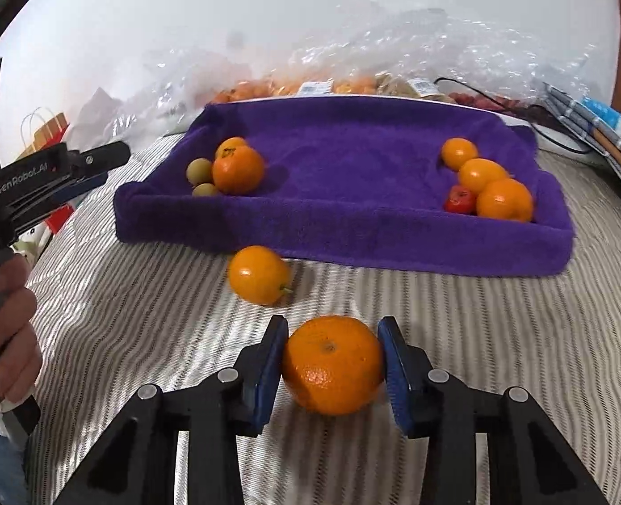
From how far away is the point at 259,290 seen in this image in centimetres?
13.8

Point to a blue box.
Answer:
(603,112)

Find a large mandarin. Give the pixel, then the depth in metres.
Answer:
[333, 365], 0.091 metres

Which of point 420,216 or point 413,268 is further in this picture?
point 413,268

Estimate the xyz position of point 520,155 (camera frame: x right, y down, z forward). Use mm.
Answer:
(181, -86, 177)

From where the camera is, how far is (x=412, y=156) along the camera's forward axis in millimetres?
229

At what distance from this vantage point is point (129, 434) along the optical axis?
0.168 ft

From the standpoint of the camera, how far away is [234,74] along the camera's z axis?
0.362 meters

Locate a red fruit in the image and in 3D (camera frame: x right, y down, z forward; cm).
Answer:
(460, 199), at (9.6, -3.5, 15.6)

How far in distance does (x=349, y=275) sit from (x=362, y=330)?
0.060 meters

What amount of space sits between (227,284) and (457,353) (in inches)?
5.43

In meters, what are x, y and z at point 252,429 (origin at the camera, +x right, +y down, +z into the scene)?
(-0.017, 0.050, 0.065)

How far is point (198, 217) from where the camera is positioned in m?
0.173

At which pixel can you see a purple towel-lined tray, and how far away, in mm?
(340,227), 148 mm

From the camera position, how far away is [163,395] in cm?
7.0

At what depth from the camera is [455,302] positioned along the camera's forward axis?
5.35 inches

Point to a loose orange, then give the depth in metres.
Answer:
[258,274], 0.137 metres

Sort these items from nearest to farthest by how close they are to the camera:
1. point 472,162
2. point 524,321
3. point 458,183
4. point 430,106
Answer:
point 524,321
point 472,162
point 458,183
point 430,106

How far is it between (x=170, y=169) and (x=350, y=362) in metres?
0.232

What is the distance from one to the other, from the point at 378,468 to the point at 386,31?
0.510m

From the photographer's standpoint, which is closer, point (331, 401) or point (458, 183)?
point (331, 401)

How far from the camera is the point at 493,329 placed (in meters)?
0.120
